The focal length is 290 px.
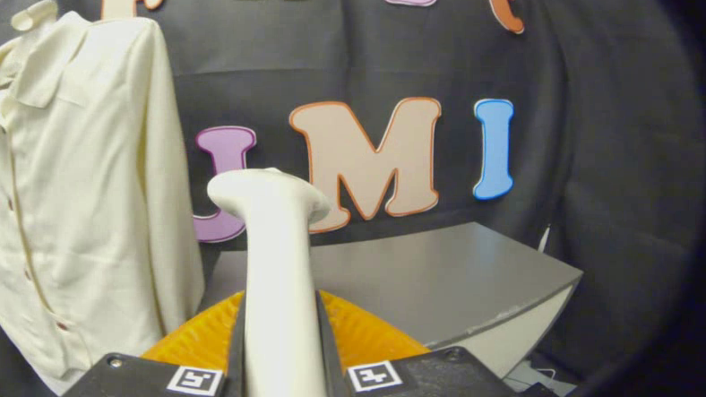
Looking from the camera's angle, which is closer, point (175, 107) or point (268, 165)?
point (175, 107)

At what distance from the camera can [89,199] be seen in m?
0.191

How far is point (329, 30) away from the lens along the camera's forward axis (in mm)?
534

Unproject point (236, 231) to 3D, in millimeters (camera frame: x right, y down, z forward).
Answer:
(-245, 86, 591)

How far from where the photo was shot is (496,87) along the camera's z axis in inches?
26.99

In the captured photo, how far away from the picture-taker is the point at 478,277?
15.64 inches

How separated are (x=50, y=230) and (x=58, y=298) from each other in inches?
4.01

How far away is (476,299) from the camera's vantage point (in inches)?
13.43

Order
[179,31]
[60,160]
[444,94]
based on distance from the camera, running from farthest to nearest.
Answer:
[444,94]
[179,31]
[60,160]

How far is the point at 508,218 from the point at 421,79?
0.527 m

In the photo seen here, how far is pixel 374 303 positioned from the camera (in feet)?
1.146

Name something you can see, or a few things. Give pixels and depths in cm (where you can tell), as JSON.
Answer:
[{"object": "garment steamer", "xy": [276, 304]}, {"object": "grey counter", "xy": [451, 276], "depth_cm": 41.0}, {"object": "cream shirt", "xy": [79, 195], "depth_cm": 18.7}]

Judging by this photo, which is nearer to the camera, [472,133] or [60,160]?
[60,160]

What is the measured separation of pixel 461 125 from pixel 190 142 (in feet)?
2.056

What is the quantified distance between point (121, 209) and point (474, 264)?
0.481 m

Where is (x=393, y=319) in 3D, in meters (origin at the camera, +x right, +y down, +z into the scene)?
(0.054, 0.160, 0.314)

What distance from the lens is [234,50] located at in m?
0.490

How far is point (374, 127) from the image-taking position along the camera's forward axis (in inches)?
24.25
